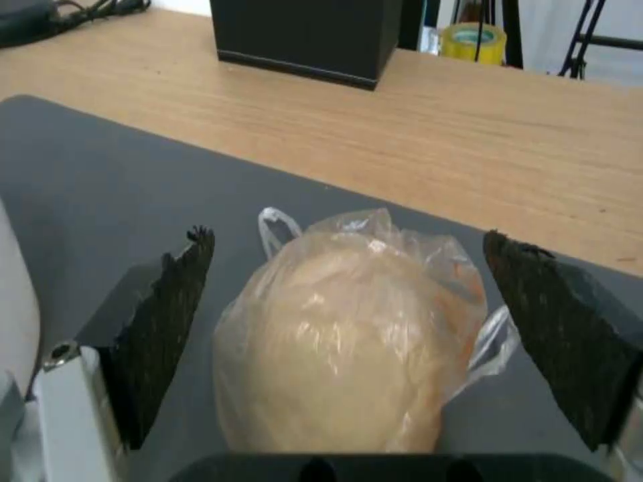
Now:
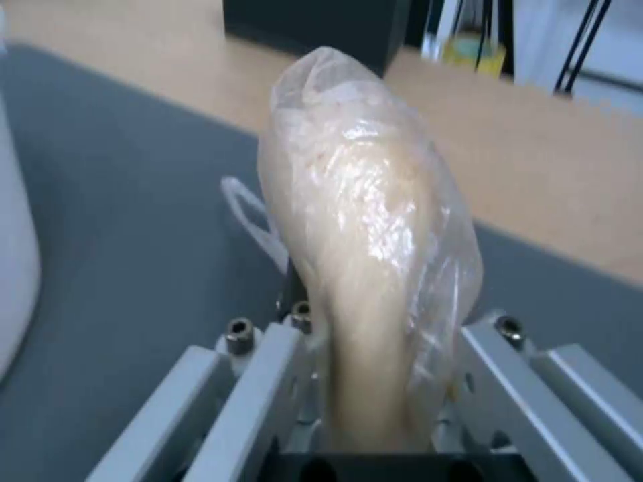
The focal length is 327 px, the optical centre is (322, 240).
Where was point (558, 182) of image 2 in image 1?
[568, 174]
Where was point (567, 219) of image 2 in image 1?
[580, 215]
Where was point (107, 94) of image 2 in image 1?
[102, 135]
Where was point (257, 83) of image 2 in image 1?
[250, 104]
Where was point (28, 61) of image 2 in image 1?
[26, 111]
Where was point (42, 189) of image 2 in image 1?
[38, 243]
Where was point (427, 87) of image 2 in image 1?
[426, 86]
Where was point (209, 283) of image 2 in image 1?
[204, 327]
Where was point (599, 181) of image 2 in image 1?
[614, 167]
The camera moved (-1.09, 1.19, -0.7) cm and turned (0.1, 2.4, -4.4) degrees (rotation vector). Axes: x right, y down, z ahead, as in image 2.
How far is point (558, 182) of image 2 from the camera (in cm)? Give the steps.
Match in image 1: (568, 174)
Lens distortion: small, but non-square pixels can throw off triangulation
Estimated depth ≈ 26.5 cm
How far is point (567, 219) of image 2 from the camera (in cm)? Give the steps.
Match in image 1: (580, 215)
Lens distortion: small
With the camera's turn undone = (580, 215) rotated by (-0.1, -2.4, 4.4) degrees = (560, 235)
Disparity in y = 235 − 219 = 16 px
Pixels from centre = 235 − 240 = -5 px
Depth = (focal length × move down − pixels from centre × move ahead) ÷ disparity = (327 × 1.19 − (-5) × (-0.7)) ÷ 16 = (389.13 − 3.5) ÷ 16 = 385.63 ÷ 16 = 24.1 cm
